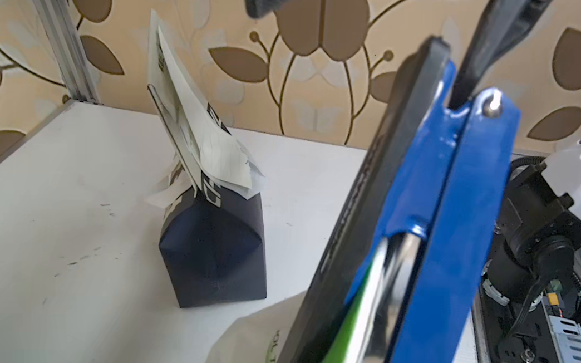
please estimate depth for the lone navy bag at (213, 244)
roughly 35.9 cm
I want to know how far the surface at (478, 241) is from the camera.
roughly 9.4 cm
Work out how far the surface at (97, 257) is from the camera's viewpoint.
roughly 48.0 cm
How far from the camera would you say the surface at (522, 271) is?
roughly 38.1 cm
What's the 3D distance the surface at (180, 354) to the lone navy bag at (213, 244)?
roughly 12.3 cm
What depth does the camera see the surface at (180, 354) at?
roughly 38.5 cm
Given 42 cm, is the surface at (10, 126) nearer the camera than that? (Y/N)
N
